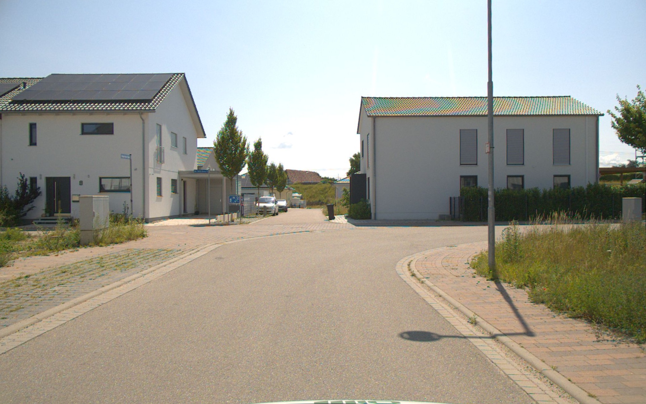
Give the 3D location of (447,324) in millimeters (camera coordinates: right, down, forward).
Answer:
(1496, 1512, 6839)

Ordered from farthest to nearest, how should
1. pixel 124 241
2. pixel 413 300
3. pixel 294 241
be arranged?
pixel 294 241
pixel 124 241
pixel 413 300

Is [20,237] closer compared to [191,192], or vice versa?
[20,237]

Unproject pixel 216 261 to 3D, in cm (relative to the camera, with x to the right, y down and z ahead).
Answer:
(-271, 145, 1314)

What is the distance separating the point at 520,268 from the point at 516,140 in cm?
2393

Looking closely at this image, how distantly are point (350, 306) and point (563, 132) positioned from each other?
96.8 feet

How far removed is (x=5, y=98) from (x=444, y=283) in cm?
3242

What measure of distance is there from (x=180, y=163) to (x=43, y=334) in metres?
32.0

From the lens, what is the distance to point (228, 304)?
7.86m

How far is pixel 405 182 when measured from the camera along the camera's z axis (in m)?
33.0

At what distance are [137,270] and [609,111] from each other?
2020cm

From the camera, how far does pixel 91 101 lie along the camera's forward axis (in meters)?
31.2

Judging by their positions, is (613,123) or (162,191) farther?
(162,191)

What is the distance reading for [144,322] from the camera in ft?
21.7

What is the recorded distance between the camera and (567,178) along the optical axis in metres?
33.3

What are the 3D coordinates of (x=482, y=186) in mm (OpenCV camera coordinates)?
(9393, -700, 33075)

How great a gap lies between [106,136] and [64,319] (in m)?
26.0

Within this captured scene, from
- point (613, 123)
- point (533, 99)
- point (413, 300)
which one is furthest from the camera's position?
point (533, 99)

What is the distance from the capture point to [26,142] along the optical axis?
100ft

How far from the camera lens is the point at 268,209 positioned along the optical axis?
49.8 meters

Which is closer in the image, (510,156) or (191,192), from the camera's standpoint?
(510,156)

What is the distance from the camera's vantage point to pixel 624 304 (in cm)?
638

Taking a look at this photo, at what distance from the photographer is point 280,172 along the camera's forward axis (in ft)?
249
